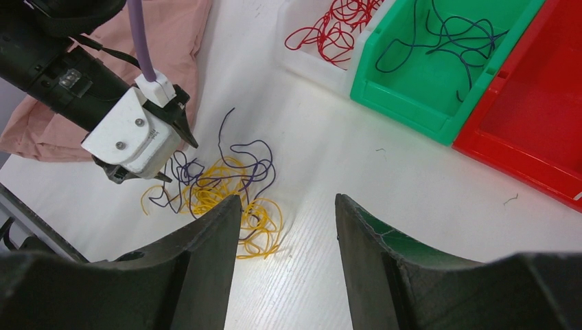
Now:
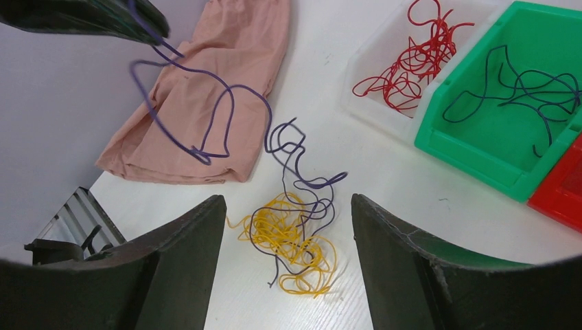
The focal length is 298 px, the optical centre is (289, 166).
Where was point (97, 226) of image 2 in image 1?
[11, 217]
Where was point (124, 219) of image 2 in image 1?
[46, 206]
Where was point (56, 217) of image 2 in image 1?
out of view
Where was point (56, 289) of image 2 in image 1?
on the gripper
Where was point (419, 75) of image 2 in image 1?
[352, 25]
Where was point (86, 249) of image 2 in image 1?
[2, 245]
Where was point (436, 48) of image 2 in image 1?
out of view
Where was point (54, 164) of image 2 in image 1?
out of view
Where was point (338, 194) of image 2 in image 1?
[276, 154]
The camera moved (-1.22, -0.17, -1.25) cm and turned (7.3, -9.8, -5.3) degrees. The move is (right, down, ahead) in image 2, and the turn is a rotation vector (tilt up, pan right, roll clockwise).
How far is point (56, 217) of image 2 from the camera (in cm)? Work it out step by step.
Match in image 1: out of view, so can't triangulate
Estimated depth ≈ 63.0 cm
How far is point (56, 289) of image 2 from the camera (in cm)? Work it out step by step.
Match in image 1: it moves with the camera, so can't triangulate
Estimated depth ≈ 4.7 cm
